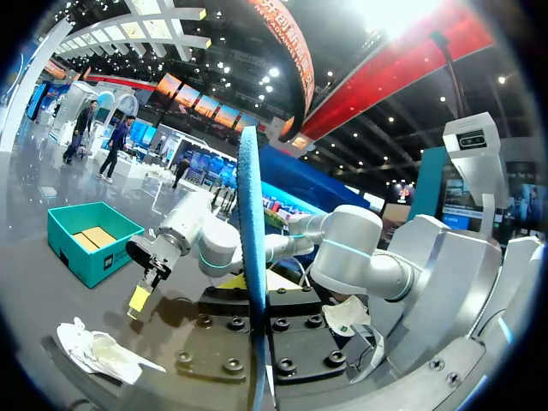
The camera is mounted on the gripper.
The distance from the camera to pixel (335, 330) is 4.7 feet.
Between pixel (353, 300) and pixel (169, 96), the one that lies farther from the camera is pixel (169, 96).
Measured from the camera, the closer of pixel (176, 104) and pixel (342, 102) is pixel (342, 102).
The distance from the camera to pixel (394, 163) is 21.0 feet.
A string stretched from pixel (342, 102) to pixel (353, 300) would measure 16.4 feet.
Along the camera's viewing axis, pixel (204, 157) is 21.5 feet out.
